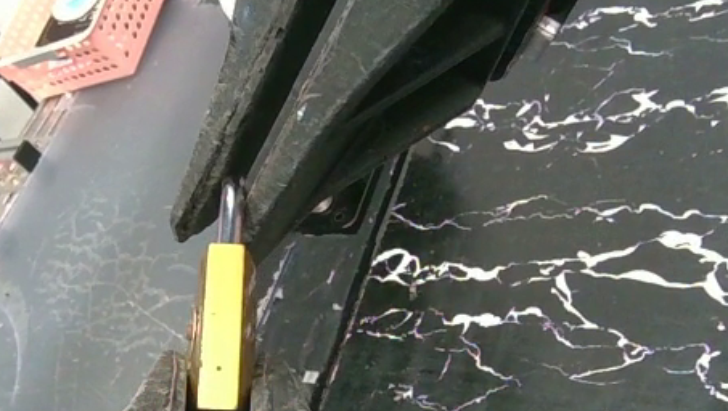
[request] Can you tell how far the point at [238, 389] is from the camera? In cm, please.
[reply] 11.3
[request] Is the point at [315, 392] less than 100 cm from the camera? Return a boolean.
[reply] True
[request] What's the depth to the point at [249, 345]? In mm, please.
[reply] 125
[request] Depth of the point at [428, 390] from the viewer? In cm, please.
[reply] 40.8
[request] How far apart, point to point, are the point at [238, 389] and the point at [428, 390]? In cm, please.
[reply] 31.1
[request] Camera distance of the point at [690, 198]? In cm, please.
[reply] 42.4
